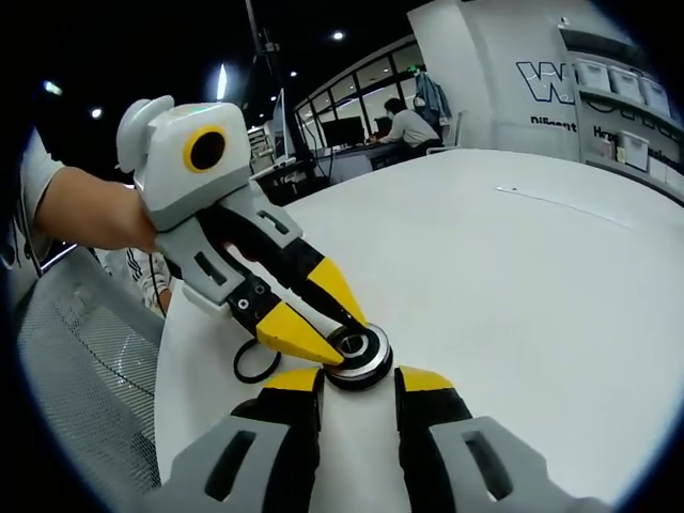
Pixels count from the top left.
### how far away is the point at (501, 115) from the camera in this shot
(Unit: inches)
It's about 58.7 inches away.

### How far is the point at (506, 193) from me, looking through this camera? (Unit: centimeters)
Approximately 31.2 centimeters.

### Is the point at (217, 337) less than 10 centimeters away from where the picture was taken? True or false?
False

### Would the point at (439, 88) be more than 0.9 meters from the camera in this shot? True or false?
True

